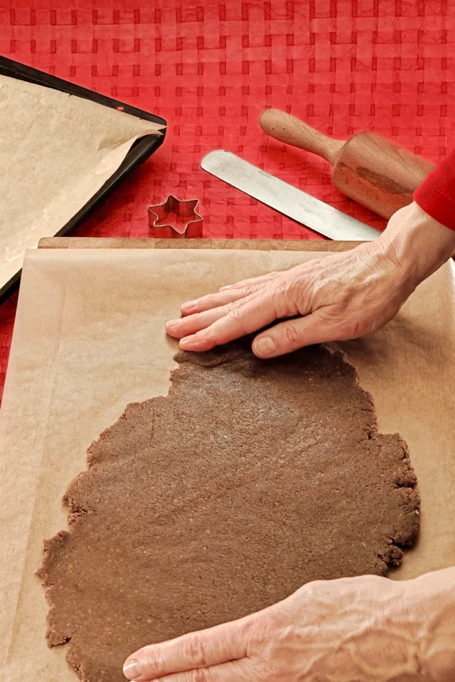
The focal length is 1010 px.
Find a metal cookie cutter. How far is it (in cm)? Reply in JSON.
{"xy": [178, 221], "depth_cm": 94.1}
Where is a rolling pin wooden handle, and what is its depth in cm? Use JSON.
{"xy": [300, 134], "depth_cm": 95.1}
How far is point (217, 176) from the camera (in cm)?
96.1
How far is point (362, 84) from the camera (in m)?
1.036
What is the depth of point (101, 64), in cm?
106.1
